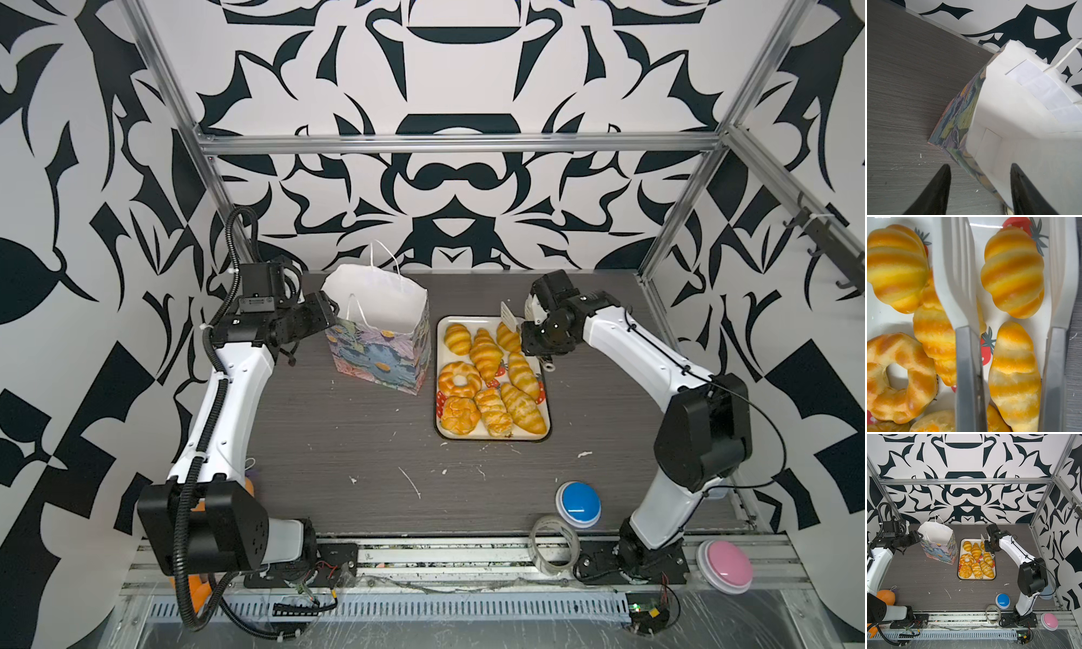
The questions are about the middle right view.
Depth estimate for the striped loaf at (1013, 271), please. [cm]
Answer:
16.3 cm.
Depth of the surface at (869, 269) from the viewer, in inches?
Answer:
8.2 in.
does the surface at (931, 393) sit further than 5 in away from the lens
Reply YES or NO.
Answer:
YES.
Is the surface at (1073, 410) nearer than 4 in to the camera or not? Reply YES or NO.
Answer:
NO.
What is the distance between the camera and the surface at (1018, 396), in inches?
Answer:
6.7 in.
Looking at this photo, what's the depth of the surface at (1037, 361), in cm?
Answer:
19.9 cm.
